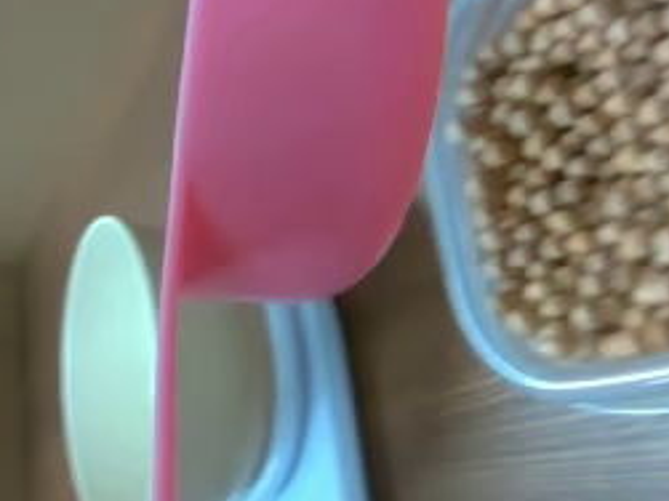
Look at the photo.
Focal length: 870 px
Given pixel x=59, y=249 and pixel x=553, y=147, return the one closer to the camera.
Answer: pixel x=553, y=147
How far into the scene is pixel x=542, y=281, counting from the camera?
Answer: 8.5 in
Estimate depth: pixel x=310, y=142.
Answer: 4.2 in
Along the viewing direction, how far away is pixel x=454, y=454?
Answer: 13.7 in
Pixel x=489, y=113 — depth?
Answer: 9.2 in
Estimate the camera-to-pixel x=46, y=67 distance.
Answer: 29.5 in
